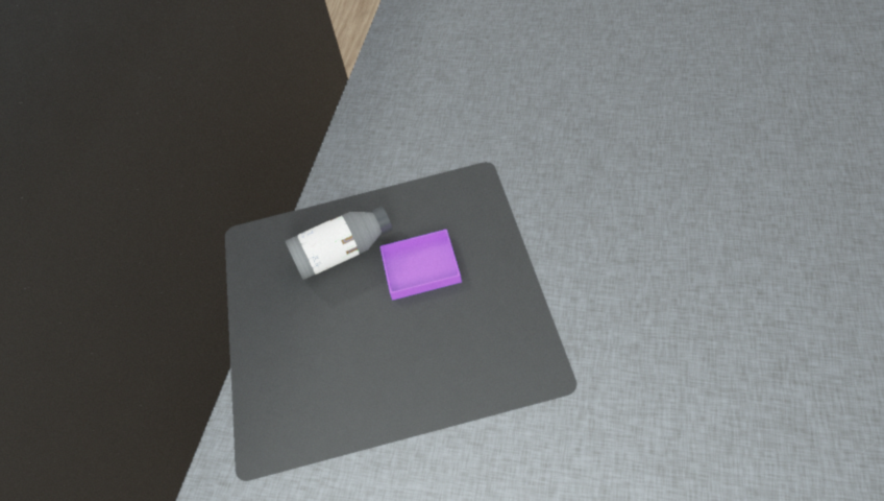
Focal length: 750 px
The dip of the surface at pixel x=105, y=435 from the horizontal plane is 90 degrees.
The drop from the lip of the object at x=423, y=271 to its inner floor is 0.4 inches.
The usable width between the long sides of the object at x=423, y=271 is 2.6 inches.
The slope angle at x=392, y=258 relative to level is 0 degrees.
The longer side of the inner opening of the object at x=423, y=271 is 3.0 inches.
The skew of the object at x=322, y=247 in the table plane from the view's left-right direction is 26 degrees.
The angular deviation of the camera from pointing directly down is 39 degrees.
